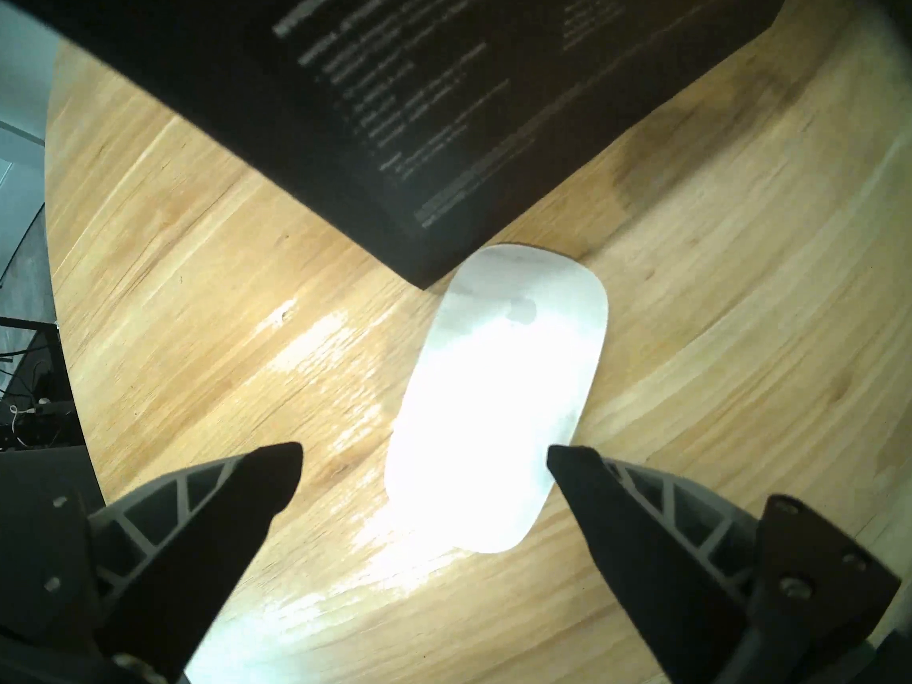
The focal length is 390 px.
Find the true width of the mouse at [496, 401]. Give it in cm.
5.8 centimeters
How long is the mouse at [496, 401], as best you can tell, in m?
0.110 meters
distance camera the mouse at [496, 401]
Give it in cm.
12.9 centimeters
